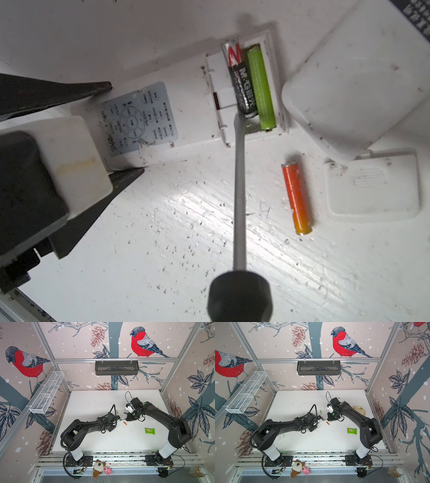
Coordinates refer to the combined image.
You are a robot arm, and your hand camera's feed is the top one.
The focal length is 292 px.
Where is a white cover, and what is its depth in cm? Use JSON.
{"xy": [373, 186], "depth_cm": 16.2}
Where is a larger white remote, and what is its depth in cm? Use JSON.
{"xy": [402, 47], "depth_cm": 13.4}
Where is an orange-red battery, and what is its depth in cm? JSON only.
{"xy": [296, 197], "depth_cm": 17.5}
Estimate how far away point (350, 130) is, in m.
0.150
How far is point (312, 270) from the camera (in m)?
0.190
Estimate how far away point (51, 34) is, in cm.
22.8
